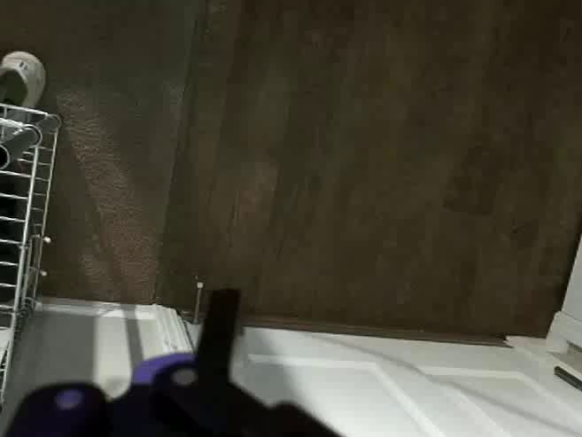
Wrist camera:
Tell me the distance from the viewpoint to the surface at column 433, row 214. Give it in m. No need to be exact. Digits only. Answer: 1.8
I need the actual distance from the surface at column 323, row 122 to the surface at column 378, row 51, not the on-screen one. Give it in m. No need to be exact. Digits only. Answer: 0.2
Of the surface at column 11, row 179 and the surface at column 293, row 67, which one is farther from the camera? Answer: surface at column 293, row 67
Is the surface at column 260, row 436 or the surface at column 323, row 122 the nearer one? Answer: surface at column 260, row 436
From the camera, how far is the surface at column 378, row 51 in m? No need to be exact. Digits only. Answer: 1.6
